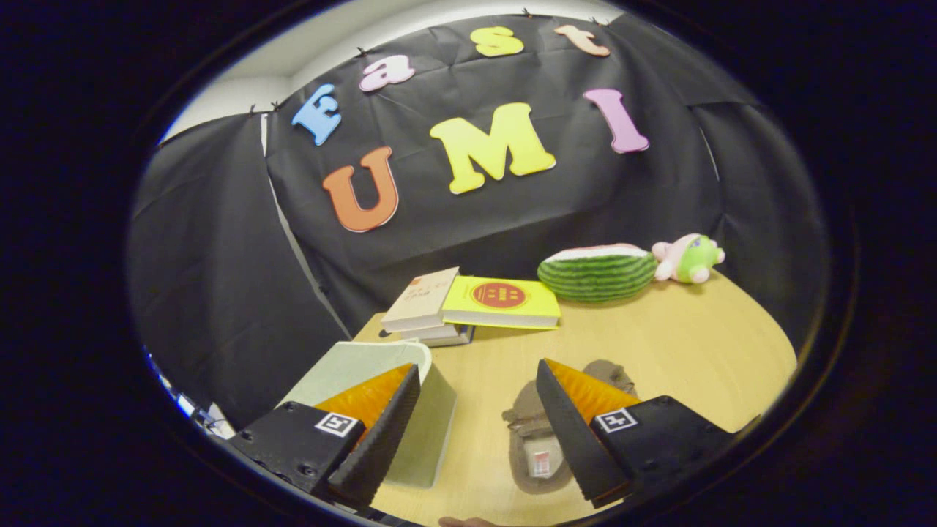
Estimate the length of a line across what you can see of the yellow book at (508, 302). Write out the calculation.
Real span: about 27.5 cm
Edge pixels: (445, 299), (559, 306)
Apparent span = sqrt((559 - 445)^2 + (306 - 299)^2) = 114 px
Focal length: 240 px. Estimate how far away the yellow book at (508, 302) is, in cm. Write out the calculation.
Distance from the camera = focal length * real span / apparent span = 240 * 27.5 / 114 = 57.9 cm
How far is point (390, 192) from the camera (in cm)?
80.1
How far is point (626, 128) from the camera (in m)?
0.565
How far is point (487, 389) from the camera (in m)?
0.408
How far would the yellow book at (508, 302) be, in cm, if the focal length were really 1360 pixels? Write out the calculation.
Distance from the camera = focal length * real span / apparent span = 1360 * 27.5 / 114 = 328.1 cm
